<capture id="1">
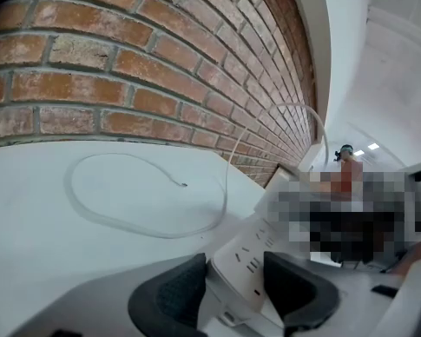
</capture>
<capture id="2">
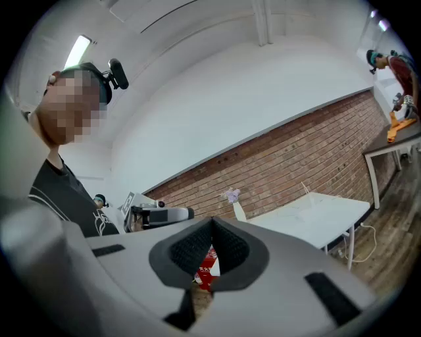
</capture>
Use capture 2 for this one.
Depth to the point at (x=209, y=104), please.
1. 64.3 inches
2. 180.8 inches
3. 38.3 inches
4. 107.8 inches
3.
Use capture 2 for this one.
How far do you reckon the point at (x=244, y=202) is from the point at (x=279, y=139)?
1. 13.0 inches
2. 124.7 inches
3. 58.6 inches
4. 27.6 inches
4.
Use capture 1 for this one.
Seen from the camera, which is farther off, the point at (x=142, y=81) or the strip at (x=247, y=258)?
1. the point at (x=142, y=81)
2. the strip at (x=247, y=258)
1.
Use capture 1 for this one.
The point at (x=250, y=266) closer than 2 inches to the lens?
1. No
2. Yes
1.
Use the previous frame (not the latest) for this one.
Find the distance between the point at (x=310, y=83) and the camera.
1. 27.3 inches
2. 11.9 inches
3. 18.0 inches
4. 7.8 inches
1.
